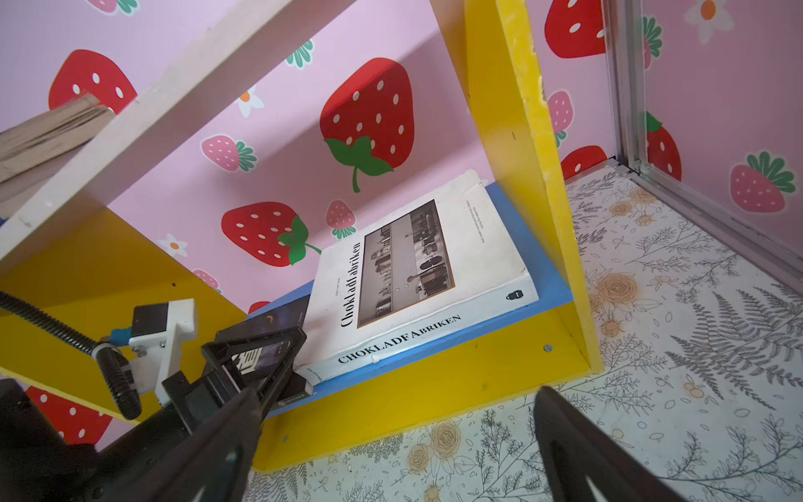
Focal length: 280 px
(1) Starting at the middle of the photo, does the path to the blue board at 550,285 head away from or towards the right border?
Solution: Towards.
(2) Would turning the camera right reduce the error in centring the blue board at 550,285?
Solution: Yes.
